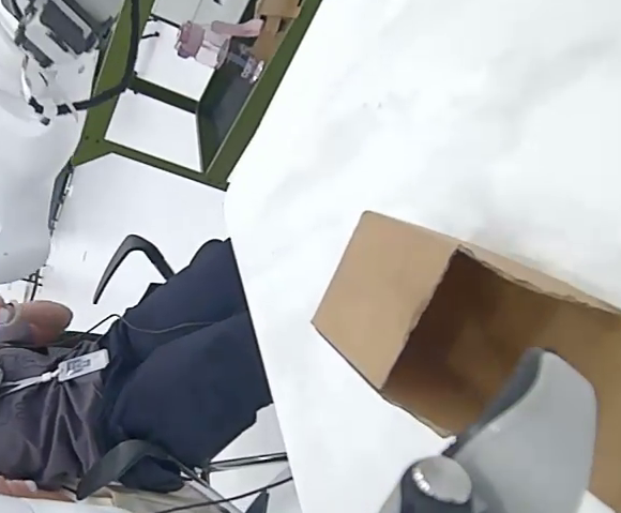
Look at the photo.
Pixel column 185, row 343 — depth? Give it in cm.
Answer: About 83.5 cm
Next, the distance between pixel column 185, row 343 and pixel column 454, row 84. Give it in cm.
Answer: About 58.2 cm
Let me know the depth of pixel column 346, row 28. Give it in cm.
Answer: About 58.1 cm
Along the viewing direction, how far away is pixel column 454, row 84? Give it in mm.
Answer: About 423 mm
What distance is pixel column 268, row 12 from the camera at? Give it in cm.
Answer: About 112.9 cm
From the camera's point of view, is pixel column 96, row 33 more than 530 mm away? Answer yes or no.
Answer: No
